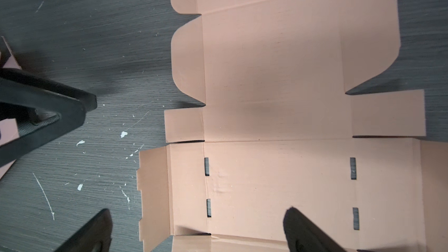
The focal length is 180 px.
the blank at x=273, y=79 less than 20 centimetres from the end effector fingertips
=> yep
